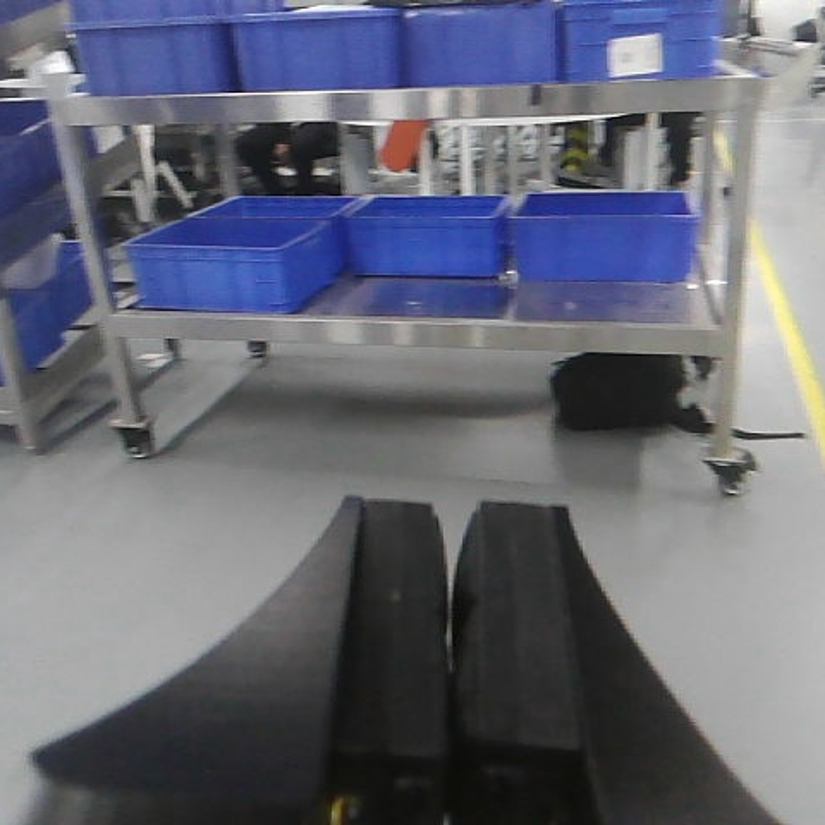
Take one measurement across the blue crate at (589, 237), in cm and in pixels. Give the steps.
Physical size ≈ 42.8 cm
Endpoints: (514, 237), (695, 237)
Apparent size = 695 - 514 = 181 px
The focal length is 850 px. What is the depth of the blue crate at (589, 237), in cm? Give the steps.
Distance from the camera = focal length × physical size / apparent size = 850 × 42.8 / 181 = 201.0 cm
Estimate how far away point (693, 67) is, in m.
1.745
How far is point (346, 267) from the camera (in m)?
2.251
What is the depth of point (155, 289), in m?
2.002
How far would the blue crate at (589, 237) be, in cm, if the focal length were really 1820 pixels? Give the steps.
Distance from the camera = focal length × physical size / apparent size = 1820 × 42.8 / 181 = 430.4 cm
